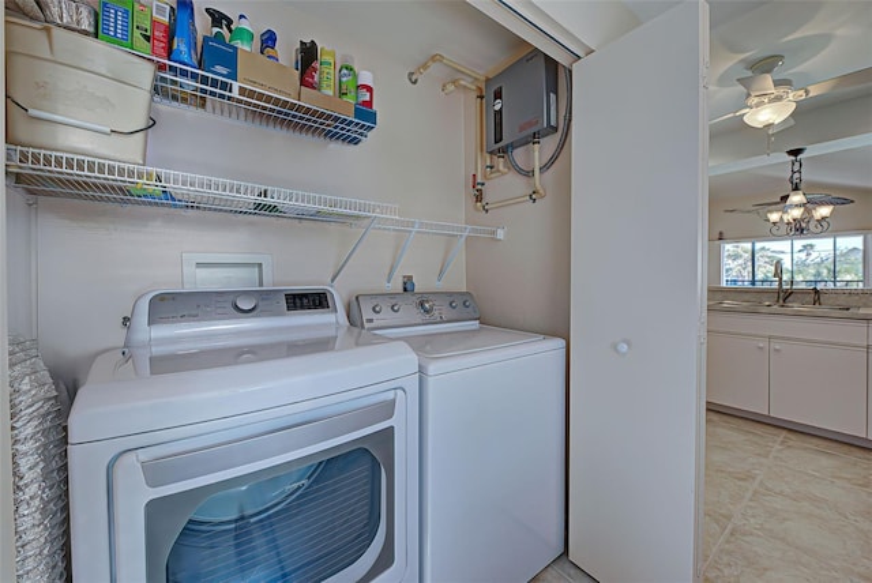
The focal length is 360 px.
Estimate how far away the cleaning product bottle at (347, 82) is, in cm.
151.4
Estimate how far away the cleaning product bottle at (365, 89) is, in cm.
155.8
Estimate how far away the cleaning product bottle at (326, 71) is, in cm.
145.1
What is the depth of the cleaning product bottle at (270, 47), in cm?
137.6
